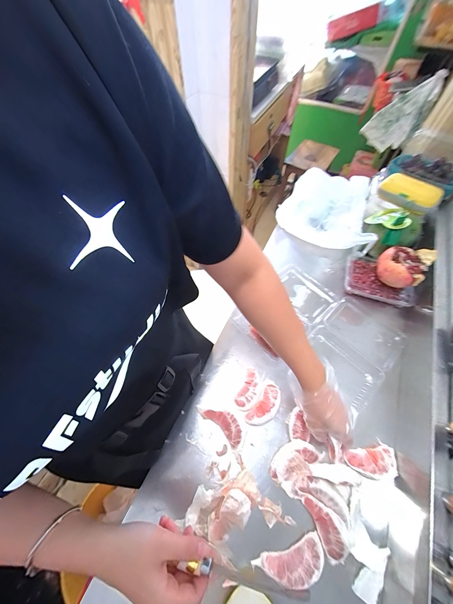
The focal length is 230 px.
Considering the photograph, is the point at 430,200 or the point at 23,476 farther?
the point at 430,200

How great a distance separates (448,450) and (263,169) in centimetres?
192.4

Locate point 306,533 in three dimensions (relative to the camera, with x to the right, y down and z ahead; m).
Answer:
(0.136, 0.391, 0.387)

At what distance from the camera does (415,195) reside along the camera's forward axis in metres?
0.61

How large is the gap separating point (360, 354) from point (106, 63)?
1.953 ft

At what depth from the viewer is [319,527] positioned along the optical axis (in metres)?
0.39

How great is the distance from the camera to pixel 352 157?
5.963ft

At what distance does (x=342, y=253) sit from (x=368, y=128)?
3.995 feet

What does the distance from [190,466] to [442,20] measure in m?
1.90

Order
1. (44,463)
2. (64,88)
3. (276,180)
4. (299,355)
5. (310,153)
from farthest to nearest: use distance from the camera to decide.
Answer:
(276,180) → (310,153) → (299,355) → (44,463) → (64,88)

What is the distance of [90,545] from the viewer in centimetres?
25.3

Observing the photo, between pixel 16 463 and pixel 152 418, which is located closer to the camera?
pixel 16 463

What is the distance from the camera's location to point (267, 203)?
187.5 centimetres

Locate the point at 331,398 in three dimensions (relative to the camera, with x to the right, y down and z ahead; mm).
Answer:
(173, 160, 378)

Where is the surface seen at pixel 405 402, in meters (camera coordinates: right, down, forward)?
(0.448, 0.250, 0.574)

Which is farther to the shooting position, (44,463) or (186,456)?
(186,456)

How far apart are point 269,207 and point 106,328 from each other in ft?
6.34

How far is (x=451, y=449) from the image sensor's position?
0.37m

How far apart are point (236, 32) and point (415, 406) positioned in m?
1.23

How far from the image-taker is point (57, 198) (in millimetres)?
136

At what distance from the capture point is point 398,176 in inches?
25.90

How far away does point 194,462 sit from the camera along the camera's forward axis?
0.44m

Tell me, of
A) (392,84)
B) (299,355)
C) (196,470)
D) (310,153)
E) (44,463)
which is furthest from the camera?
(310,153)
